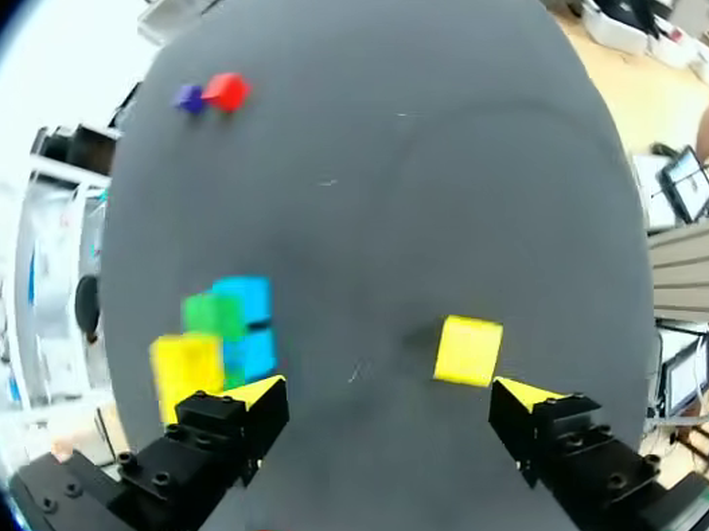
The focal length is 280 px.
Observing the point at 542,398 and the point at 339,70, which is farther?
the point at 339,70

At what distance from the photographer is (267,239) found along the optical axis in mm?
211

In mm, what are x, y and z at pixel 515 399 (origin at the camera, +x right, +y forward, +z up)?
(54, 77, -46)

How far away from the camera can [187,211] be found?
0.250 meters

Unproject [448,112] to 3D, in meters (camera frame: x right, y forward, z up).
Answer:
(0.064, 0.174, 0.111)

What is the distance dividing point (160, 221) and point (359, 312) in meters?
0.256

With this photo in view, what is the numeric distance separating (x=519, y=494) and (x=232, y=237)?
1.019 feet

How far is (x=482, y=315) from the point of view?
0.517ft

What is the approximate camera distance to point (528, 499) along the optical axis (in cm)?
12.8

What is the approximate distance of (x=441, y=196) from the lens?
17.1 centimetres

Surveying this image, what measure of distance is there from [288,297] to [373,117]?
0.147 m

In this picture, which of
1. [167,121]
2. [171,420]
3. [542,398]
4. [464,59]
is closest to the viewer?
[542,398]

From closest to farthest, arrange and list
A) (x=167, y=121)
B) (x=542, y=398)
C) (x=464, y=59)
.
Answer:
1. (x=542, y=398)
2. (x=464, y=59)
3. (x=167, y=121)

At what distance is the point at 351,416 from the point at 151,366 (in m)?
0.259

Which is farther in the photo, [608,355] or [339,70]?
[339,70]

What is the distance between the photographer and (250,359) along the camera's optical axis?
0.179m

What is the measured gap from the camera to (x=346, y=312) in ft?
0.610

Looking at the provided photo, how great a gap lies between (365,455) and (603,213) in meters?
0.242

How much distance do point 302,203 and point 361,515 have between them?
26.0cm

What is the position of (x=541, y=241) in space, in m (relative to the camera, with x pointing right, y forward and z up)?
(0.115, 0.148, 0.016)

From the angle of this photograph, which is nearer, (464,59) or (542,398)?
(542,398)

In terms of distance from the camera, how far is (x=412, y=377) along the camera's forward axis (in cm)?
16.8

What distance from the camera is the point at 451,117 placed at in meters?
0.173
